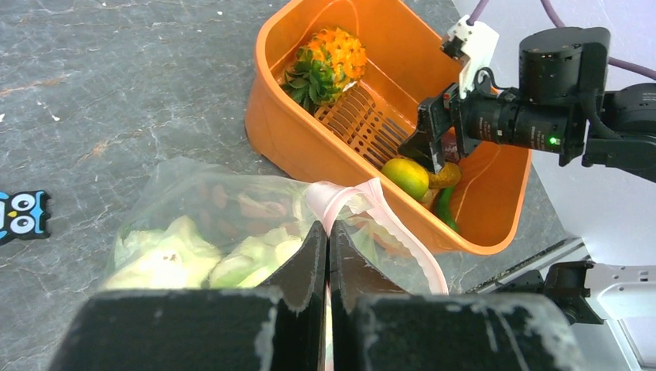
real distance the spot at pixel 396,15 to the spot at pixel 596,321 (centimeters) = 52
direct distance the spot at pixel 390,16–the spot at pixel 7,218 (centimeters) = 52
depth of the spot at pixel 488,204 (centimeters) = 48
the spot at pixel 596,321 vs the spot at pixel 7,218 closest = spot at pixel 7,218
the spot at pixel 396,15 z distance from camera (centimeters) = 48
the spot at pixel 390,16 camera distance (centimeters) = 49
